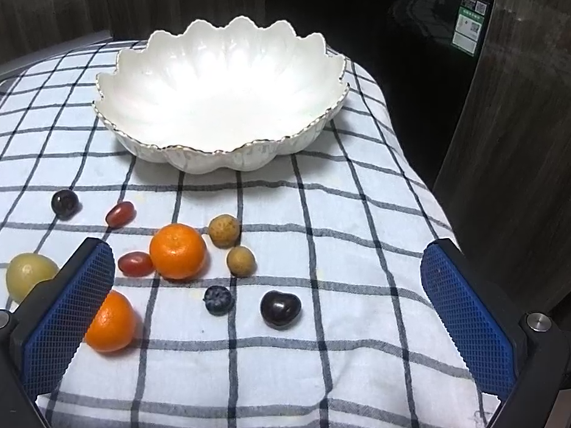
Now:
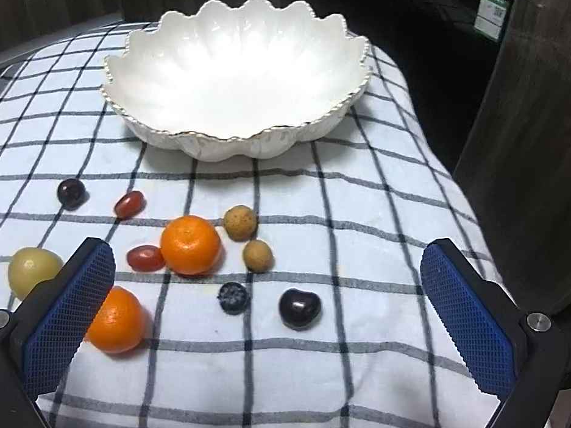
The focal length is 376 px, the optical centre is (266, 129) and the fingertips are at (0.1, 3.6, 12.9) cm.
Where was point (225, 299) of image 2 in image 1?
[210, 301]
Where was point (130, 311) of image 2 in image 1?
[122, 312]
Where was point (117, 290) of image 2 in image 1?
[112, 292]
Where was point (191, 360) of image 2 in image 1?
[179, 358]
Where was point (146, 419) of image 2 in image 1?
[137, 414]
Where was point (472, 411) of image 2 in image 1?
[449, 405]
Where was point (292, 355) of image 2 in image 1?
[274, 353]
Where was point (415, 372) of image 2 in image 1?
[391, 368]
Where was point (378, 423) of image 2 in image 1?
[356, 415]
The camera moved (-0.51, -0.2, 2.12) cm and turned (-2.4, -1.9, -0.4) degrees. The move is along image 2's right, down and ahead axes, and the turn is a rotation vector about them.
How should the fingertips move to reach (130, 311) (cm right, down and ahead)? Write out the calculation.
Same point in image 1: (122, 312)
Lens distortion: too large to triangulate
Depth: about 20.9 cm
Right of the camera: about -8.7 cm
Down from the camera: about 11.7 cm
From the fingertips = (right, down, depth) - fingertips = (-8.7, 11.7, 20.9) - (0.1, 3.6, 12.9) = (-8.8, 8.1, 8.0) cm
Between the fingers? no
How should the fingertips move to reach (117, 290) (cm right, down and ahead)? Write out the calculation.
Same point in image 1: (112, 292)
Lens distortion: too large to triangulate
Depth: about 22.1 cm
Right of the camera: about -10.0 cm
Down from the camera: about 10.8 cm
From the fingertips = (right, down, depth) - fingertips = (-10.0, 10.8, 22.1) - (0.1, 3.6, 12.9) = (-10.1, 7.2, 9.2) cm
Between the fingers? no
